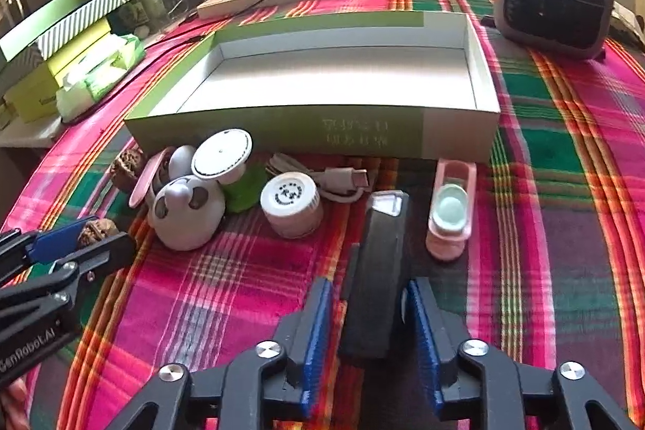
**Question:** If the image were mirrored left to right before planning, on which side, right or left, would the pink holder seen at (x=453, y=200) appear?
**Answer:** left

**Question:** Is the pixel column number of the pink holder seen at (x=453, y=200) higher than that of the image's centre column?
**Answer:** yes

